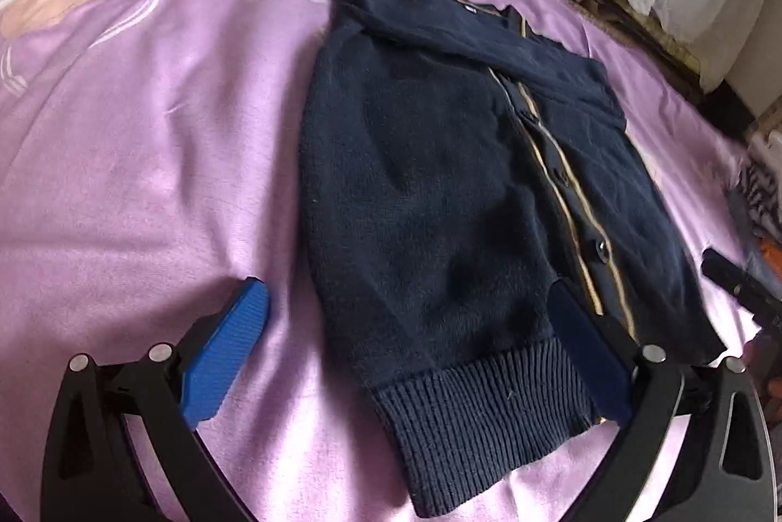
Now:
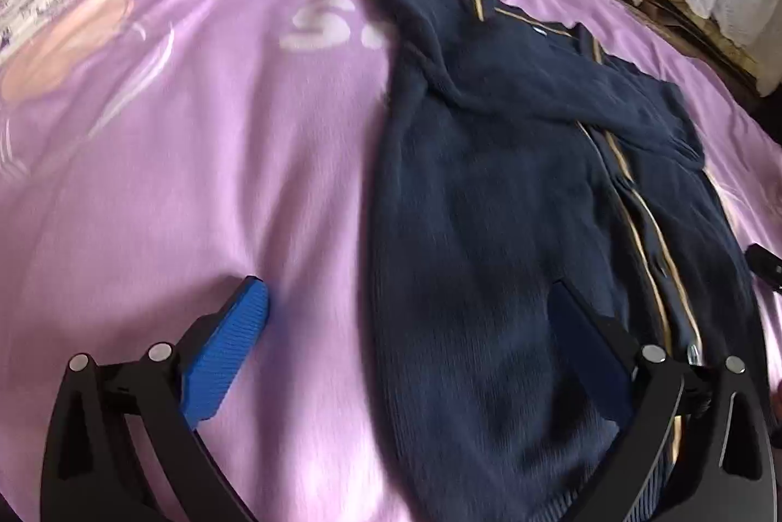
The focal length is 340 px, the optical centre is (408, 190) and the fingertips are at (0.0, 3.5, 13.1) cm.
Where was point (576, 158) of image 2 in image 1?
[483, 93]
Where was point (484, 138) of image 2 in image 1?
[402, 67]
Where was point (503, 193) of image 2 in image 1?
[412, 104]
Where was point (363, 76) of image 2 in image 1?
[309, 19]
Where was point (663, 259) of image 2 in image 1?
[565, 176]
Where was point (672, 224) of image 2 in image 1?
[579, 157]
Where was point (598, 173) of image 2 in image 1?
[503, 106]
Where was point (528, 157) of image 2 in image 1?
[438, 86]
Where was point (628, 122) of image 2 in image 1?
[542, 76]
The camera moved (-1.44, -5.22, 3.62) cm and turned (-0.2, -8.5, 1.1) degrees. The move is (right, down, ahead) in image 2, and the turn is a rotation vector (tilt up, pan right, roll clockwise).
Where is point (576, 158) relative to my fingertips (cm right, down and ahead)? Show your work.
Same point in image 1: (483, 93)
Lens distortion: significant, but it mostly cancels in the depth
With the camera's turn undone = (483, 93) rotated by (0.2, 8.5, -1.1) degrees = (536, 85)
Disparity in y = 85 - 158 = -73 px
Pixels from centre = 85 - 190 = -105 px
Depth = (focal length * move down - pixels from centre * move ahead) / disparity = (340 * (-5.22) - (-105) * 3.62) / (-73) = (-1774.8 - (-380.1)) / (-73) = -1394.7 / (-73) = 19.1 cm
Right of the camera: about 10.4 cm
Down from the camera: about -1.9 cm
Offset = (right, down, depth) - fingertips = (10.4, -1.9, 19.1) - (0.0, 3.5, 13.1) = (10.4, -5.4, 6.0) cm
Between the fingers? no
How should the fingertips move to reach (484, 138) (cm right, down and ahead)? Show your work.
Same point in image 1: (402, 67)
Lens distortion: small
With the camera's turn undone = (402, 67) rotated by (0.2, 8.5, -1.1) degrees = (450, 64)
Disparity in y = 64 - 138 = -74 px
Pixels from centre = 64 - 190 = -126 px
Depth = (focal length * move down - pixels from centre * move ahead) / disparity = (340 * (-5.22) - (-126) * 3.62) / (-74) = (-1774.8 - (-456.12)) / (-74) = -1318.68 / (-74) = 17.8 cm
Right of the camera: about 4.1 cm
Down from the camera: about -2.8 cm
Offset = (right, down, depth) - fingertips = (4.1, -2.8, 17.8) - (0.0, 3.5, 13.1) = (4.1, -6.3, 4.7) cm
Between the fingers? no
